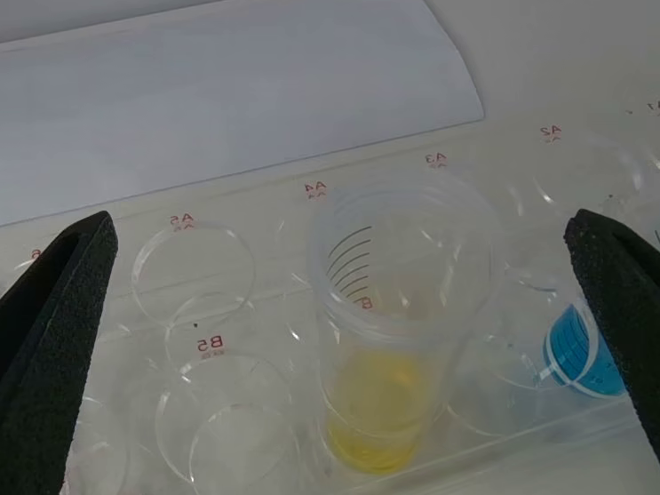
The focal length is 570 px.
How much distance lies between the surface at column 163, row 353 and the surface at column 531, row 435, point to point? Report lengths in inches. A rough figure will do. approx 5 in
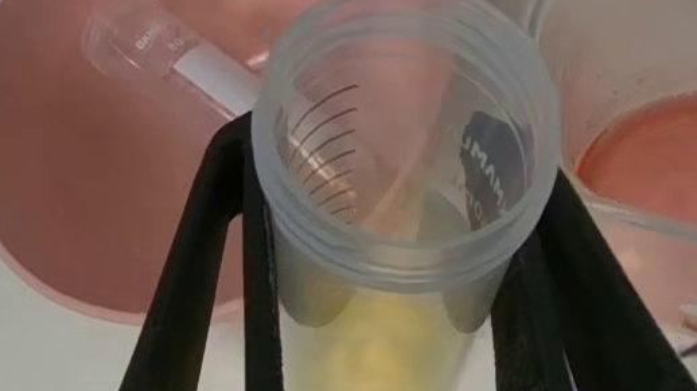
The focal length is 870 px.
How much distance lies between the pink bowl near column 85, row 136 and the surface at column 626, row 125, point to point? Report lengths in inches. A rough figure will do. approx 7 in
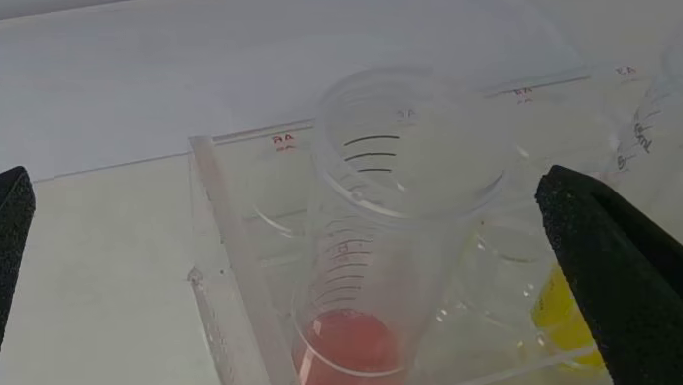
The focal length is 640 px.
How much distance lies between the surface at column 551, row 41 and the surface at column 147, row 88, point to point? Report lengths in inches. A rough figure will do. approx 8 in
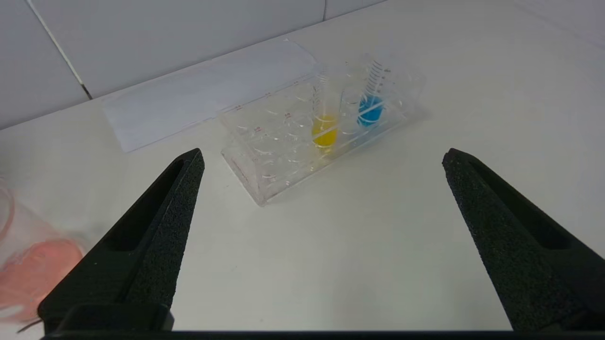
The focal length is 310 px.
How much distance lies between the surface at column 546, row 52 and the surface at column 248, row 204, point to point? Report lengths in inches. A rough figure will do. approx 24 in
